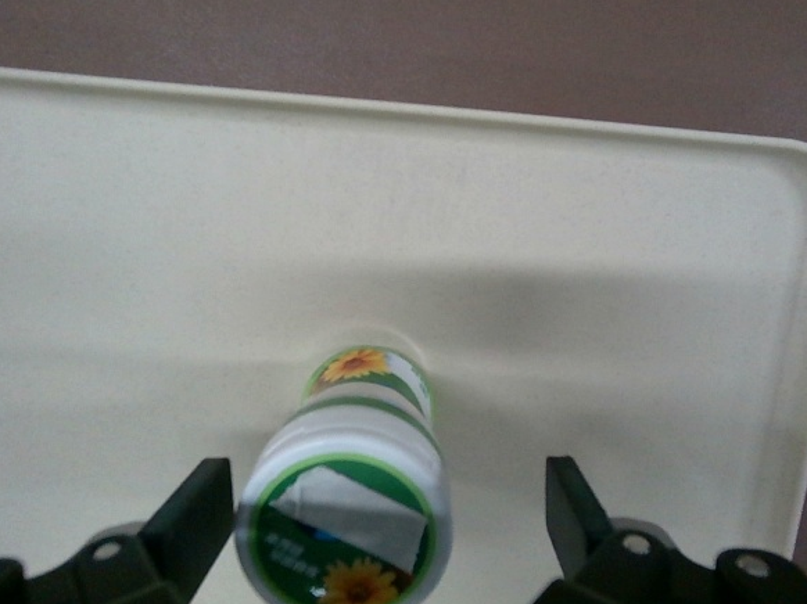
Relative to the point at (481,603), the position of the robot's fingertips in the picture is higher.
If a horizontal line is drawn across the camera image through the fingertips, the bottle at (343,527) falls below it.
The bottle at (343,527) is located 34 mm from the end effector's fingertips.
